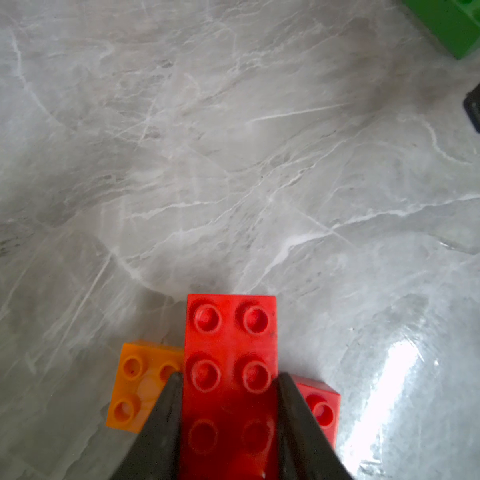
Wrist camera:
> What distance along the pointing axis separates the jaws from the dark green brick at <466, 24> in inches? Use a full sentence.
Along where the gripper points, the separation between its tips and the dark green brick at <466, 24> is 5.5 inches.
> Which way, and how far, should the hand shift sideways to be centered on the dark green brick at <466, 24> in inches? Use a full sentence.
Taken left-right from the claw, the dark green brick at <466, 24> is located 5.8 inches to the right.
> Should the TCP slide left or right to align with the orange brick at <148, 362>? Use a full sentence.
Relative to the end effector, the orange brick at <148, 362> falls on the left.
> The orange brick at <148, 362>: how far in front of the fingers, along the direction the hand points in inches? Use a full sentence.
Counting only the direction the gripper points, the orange brick at <148, 362> is ahead of the jaw tips by 0.9 inches.
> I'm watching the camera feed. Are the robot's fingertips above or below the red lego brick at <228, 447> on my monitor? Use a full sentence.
The robot's fingertips appear above the red lego brick at <228, 447> in the 2D image.
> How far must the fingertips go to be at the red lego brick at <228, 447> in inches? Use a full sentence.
From the fingertips, the distance to the red lego brick at <228, 447> comes to 0.7 inches.
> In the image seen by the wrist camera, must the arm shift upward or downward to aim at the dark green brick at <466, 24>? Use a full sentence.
From the wrist cam's viewpoint, getting the tool on the dark green brick at <466, 24> means going up.
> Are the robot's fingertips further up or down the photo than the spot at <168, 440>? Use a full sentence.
In the photo, the robot's fingertips appear further up.
